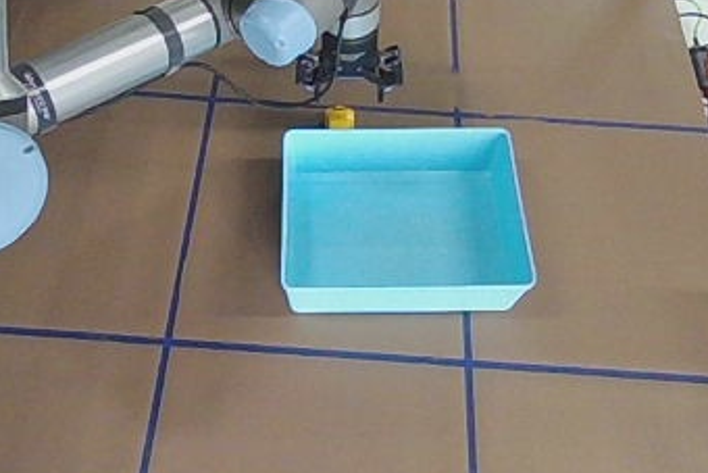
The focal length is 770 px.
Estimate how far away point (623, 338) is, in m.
1.027
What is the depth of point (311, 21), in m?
0.835
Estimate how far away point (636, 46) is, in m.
1.316
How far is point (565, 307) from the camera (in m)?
1.053
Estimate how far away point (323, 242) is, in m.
1.099
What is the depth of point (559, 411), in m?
0.972
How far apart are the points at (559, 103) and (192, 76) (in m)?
0.604
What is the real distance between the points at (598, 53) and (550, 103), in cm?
14.6
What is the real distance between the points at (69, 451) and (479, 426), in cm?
50.8
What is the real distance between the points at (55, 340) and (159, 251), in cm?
18.0
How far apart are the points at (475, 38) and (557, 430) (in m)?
0.653
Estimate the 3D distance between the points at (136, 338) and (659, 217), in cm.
76.5
